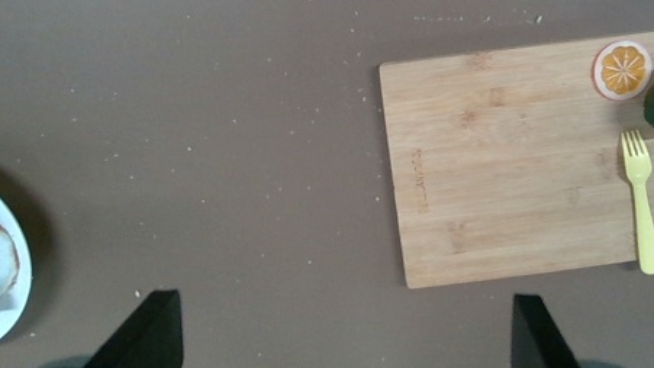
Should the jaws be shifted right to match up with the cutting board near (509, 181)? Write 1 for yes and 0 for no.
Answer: 1
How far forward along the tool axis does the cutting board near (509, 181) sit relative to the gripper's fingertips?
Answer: ~393 mm
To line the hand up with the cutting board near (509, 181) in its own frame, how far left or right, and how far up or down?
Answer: 135 mm to the right, 65 mm down
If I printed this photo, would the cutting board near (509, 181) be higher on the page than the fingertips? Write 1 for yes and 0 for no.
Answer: 1
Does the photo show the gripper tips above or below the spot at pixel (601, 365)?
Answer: above
